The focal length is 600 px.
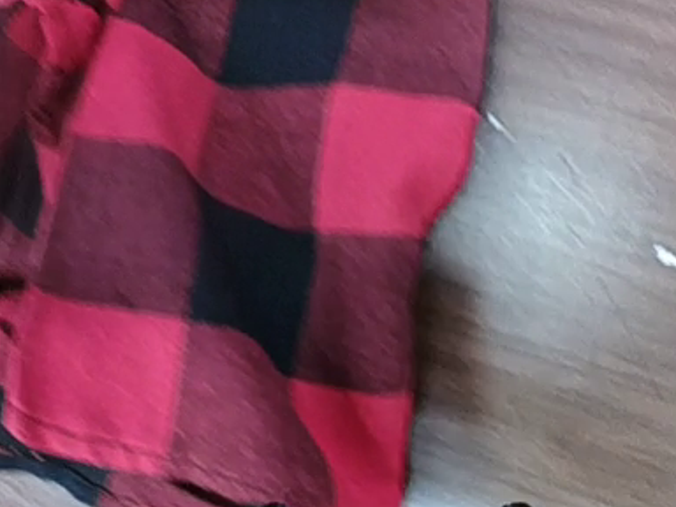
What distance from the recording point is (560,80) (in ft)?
0.501

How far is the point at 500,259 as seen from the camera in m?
0.156

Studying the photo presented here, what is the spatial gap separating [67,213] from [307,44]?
0.261ft

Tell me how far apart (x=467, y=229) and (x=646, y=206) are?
5.0cm

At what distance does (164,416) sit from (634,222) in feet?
0.415

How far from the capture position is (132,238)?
0.423ft

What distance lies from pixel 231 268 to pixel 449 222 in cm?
5.9

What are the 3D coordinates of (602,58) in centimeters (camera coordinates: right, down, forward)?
(7.4, -5.4, 15.0)

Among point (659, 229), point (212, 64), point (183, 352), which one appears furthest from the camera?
point (212, 64)

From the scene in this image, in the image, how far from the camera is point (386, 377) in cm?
14.7

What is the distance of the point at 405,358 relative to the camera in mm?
148

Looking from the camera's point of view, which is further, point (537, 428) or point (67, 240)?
point (537, 428)

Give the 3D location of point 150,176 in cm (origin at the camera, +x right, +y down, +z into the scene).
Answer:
(-4.4, -1.7, 13.5)

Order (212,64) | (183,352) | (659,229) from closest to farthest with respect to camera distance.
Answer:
(183,352), (659,229), (212,64)

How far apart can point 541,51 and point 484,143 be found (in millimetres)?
31

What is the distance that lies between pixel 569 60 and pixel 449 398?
100mm

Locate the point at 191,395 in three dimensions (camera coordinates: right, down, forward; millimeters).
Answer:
(-31, 30, 122)

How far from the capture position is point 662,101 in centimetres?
14.5

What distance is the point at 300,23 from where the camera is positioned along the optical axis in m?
0.162

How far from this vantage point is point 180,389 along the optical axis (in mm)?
122

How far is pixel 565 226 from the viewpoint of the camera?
151 mm

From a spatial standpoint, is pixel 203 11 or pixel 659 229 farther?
pixel 203 11

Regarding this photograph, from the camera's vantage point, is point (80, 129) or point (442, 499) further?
point (442, 499)
